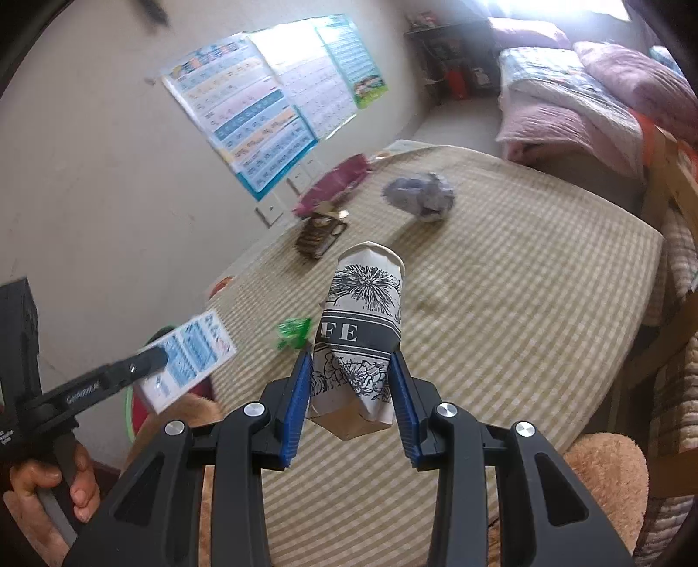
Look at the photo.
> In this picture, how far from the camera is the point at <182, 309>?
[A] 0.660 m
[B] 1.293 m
[A] 0.660 m
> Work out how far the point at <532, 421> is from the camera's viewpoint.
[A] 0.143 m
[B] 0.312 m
[A] 0.143 m
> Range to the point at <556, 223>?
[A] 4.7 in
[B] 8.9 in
[B] 8.9 in
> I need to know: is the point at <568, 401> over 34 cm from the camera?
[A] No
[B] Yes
[A] No
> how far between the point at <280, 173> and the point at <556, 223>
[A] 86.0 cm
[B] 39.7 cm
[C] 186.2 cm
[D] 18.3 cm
[A] 86.0 cm
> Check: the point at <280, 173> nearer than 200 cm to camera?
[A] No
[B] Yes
[B] Yes
